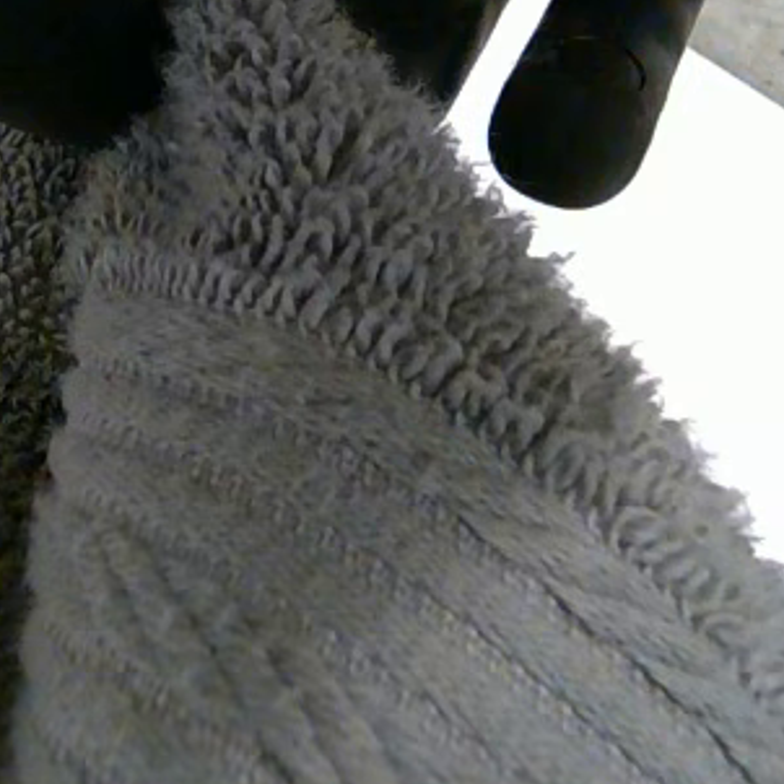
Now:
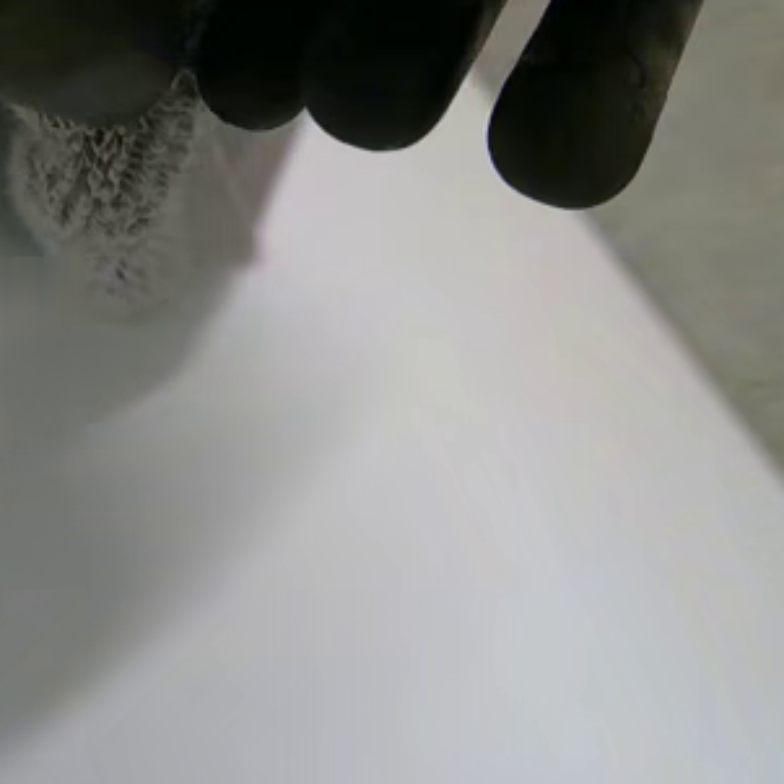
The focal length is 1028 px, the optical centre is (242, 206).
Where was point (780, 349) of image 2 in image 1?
out of view
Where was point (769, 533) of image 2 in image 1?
out of view
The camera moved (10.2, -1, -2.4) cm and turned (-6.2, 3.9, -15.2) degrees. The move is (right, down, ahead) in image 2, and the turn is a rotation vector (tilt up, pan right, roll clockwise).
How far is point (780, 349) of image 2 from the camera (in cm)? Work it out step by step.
Match in image 1: out of view, so can't triangulate
Depth ~ 54.6 cm
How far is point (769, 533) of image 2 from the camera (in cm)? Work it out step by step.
Match in image 1: out of view, so can't triangulate
Depth ~ 51.8 cm
